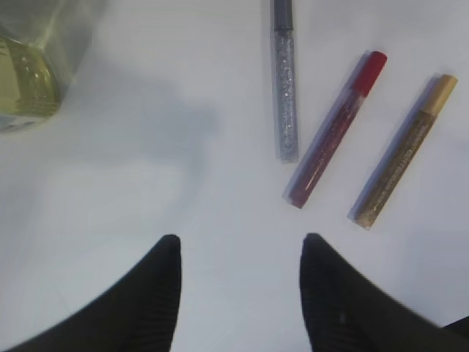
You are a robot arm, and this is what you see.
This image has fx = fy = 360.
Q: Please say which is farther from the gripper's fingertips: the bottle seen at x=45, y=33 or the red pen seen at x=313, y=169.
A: The bottle.
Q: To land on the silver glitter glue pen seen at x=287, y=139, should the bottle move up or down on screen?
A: Down.
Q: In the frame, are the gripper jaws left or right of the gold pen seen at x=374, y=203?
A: Left.
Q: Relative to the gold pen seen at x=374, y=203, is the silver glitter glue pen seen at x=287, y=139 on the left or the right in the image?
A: Left.
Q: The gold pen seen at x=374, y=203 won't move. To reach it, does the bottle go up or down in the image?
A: Down.
